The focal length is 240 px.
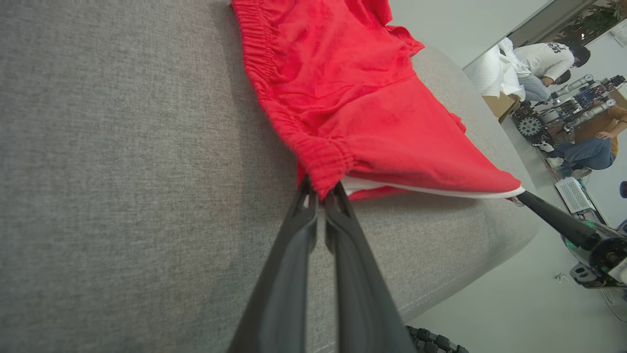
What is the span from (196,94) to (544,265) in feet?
6.38

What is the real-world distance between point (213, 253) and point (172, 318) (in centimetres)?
3.0

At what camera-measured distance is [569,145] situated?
87.84 inches

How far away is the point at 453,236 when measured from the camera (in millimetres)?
241

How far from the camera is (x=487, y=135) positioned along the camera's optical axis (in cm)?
41.1

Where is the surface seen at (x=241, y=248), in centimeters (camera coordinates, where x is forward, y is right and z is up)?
(12.0, -3.5, -3.9)

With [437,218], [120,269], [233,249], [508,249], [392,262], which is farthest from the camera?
[508,249]

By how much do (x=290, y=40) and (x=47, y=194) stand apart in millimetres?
176

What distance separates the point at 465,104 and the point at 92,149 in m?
0.50

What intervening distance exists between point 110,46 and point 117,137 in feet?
0.17

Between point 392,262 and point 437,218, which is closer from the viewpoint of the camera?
point 392,262

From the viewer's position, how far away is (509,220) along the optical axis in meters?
0.34

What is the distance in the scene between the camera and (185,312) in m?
0.10

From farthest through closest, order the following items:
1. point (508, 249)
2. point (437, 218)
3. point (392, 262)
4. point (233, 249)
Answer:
point (508, 249), point (437, 218), point (392, 262), point (233, 249)

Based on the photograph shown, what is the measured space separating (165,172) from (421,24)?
38.08 inches

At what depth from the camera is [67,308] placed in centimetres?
8.0

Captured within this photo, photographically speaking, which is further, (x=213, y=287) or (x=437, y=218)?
(x=437, y=218)

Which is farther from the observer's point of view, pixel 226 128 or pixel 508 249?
pixel 508 249

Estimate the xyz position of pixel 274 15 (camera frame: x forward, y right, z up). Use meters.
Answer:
(0.196, -0.032, 0.128)

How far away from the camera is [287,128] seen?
0.455 feet

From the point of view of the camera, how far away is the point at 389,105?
213 mm

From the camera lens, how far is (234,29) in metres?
0.17

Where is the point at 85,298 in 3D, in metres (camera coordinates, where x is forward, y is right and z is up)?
(0.083, -0.083, -0.047)
